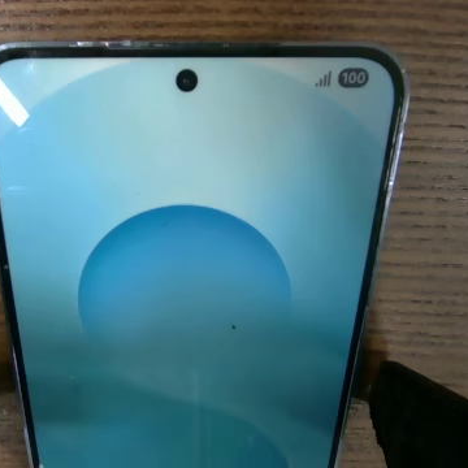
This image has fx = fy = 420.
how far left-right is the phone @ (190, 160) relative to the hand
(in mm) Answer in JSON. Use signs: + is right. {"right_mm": 4}
